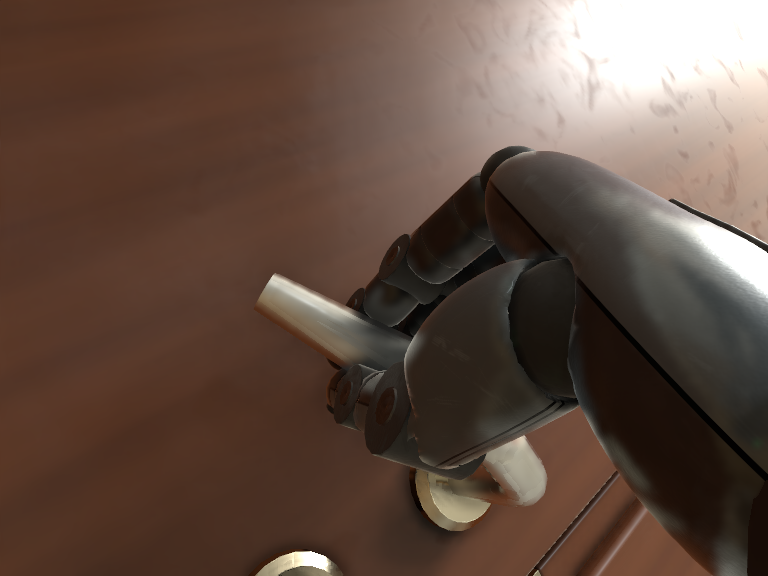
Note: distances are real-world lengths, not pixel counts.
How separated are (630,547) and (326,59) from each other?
295mm

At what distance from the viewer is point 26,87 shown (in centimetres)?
18.7

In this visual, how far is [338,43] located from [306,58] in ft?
0.075

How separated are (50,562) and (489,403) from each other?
15.3 centimetres

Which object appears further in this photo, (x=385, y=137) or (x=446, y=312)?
(x=385, y=137)

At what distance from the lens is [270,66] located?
23.9 centimetres

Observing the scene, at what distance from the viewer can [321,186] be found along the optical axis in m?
0.237

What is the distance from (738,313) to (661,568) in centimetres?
28.1

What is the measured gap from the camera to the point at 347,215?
240mm

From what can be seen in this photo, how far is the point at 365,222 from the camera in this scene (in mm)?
244

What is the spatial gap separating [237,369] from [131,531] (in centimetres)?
6.3

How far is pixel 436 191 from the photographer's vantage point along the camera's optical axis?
270mm

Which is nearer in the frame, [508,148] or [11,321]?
[508,148]

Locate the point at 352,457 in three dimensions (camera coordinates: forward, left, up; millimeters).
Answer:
(214, 13, -71)

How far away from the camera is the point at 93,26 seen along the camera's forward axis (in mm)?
203

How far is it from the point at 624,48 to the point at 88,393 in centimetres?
42.7

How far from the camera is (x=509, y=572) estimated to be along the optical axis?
0.237 metres

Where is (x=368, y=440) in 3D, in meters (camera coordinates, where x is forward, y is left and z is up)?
(0.121, 0.004, -0.036)

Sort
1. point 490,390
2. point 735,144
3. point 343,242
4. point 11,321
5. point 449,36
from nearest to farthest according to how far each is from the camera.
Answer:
point 490,390
point 11,321
point 343,242
point 449,36
point 735,144

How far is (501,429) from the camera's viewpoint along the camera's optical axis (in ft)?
0.315

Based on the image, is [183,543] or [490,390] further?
[183,543]

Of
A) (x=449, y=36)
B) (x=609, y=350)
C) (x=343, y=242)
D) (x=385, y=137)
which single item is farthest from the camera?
(x=449, y=36)

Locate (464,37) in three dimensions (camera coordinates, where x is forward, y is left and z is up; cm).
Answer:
(31.0, -4.9, 15.2)
